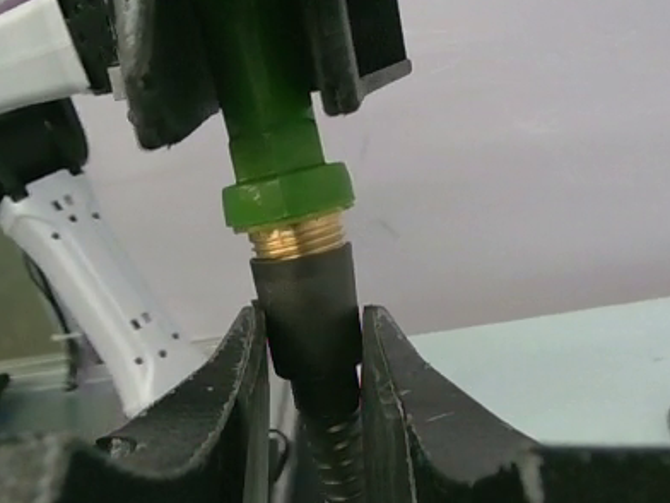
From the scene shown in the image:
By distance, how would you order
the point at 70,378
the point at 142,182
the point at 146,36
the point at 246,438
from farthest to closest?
the point at 70,378, the point at 142,182, the point at 146,36, the point at 246,438

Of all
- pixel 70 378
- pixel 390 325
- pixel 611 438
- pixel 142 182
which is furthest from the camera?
pixel 70 378

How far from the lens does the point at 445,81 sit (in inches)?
27.72

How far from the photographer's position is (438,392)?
95mm

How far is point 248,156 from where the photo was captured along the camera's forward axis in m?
0.128

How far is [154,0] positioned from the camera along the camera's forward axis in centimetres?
9.9

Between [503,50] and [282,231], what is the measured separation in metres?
0.619

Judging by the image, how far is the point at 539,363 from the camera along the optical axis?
0.688 meters

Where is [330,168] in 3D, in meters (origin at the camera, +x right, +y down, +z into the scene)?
(-0.001, -0.016, 0.131)

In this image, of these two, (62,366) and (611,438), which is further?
(62,366)

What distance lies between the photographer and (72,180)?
0.494 m

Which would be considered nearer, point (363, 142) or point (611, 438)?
point (611, 438)

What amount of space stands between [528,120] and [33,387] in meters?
0.686

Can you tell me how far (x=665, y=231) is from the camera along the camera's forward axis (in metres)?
0.764

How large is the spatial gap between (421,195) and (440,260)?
3.40 inches

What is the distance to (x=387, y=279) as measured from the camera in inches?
31.98

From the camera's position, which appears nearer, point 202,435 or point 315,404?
point 202,435

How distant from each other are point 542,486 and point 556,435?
610 millimetres

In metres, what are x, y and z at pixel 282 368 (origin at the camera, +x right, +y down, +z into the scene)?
(-0.008, 0.018, 0.104)

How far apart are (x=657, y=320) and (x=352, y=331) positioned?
66.1cm

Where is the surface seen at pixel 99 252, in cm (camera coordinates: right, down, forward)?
(-17.4, 0.1, 49.2)

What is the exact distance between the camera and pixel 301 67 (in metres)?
0.116

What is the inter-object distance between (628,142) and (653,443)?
0.326 metres
